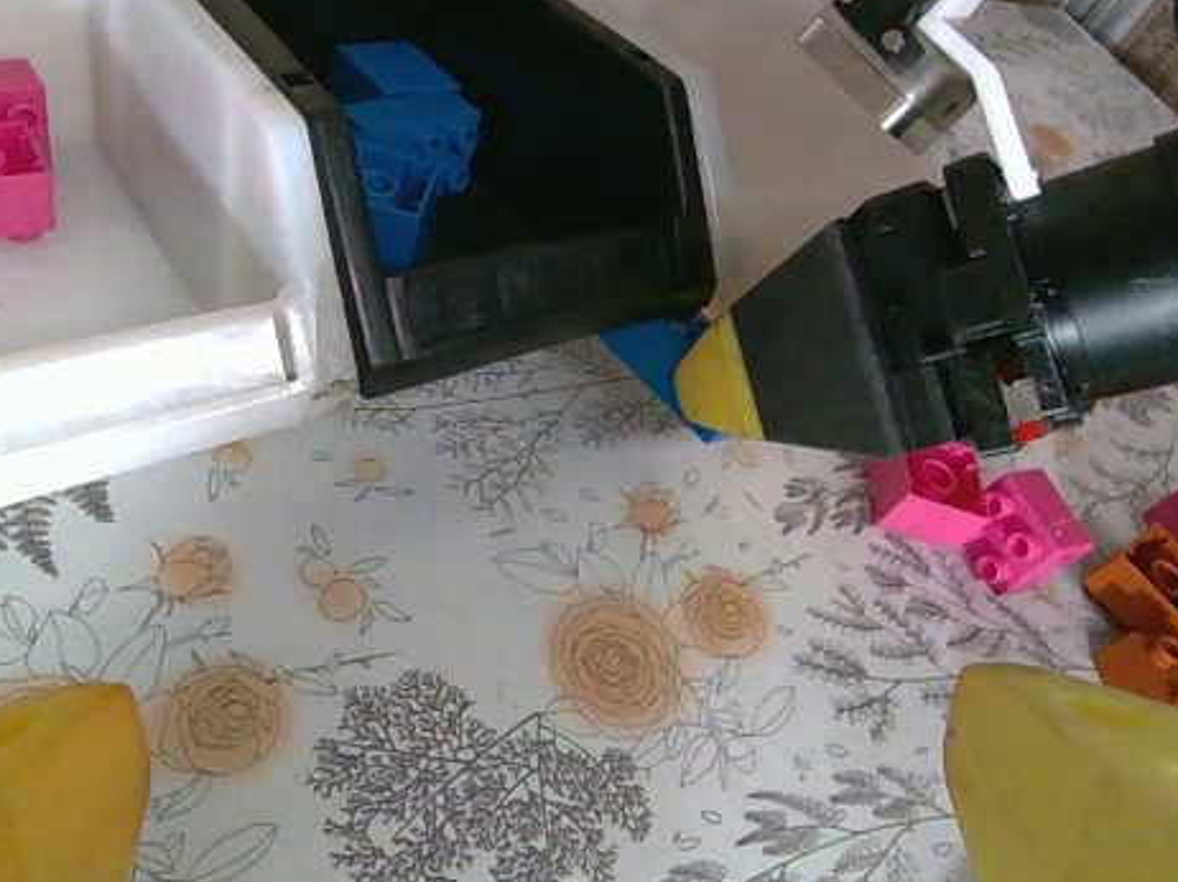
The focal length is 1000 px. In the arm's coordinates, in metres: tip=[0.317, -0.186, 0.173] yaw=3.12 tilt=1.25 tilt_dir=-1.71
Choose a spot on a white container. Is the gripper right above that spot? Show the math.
White container: at (179, 256)
Spot straight below the gripper: below the image
Gap right in the image ≈ -0.069 m
Gap up in the image ≈ 0.187 m
Image right, in the arm's axes = (cos(yaw), sin(yaw)) = (cos(3.12), sin(3.12)) = (-1.000, 0.022)
Image up, in the arm's axes = (-sin(yaw), cos(yaw)) = (-0.022, -1.000)
Move = gap right * image right + gap up * image up = -0.069 * (-1.000, 0.022) + 0.187 * (-0.022, -1.000) = (0.065, -0.189) m
Goal = tip + move = (0.317, -0.186) + (0.065, -0.189) = (0.382, -0.375) m
Distance to move = sqrt(0.065^2 + (-0.189)^2) = 0.200 m
Lined up (within 0.02 m)? 0.200 >= 0.02, so no
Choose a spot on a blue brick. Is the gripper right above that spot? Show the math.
Blue brick: at (383, 67)
Spot straight below the gripper: below the image
Gap right in the image ≈ -0.022 m
Gap up in the image ≈ 0.291 m
Image right, in the arm's axes = (cos(yaw), sin(yaw)) = (cos(3.12), sin(3.12)) = (-1.000, 0.022)
Image up, in the arm's axes = (-sin(yaw), cos(yaw)) = (-0.022, -1.000)
Move = gap right * image right + gap up * image up = -0.022 * (-1.000, 0.022) + 0.291 * (-0.022, -1.000) = (0.016, -0.291) m
Goal = tip + move = (0.317, -0.186) + (0.016, -0.291) = (0.333, -0.477) m
Distance to move = sqrt(0.016^2 + (-0.291)^2) = 0.291 m
Lined up (within 0.02 m)? 0.291 >= 0.02, so no
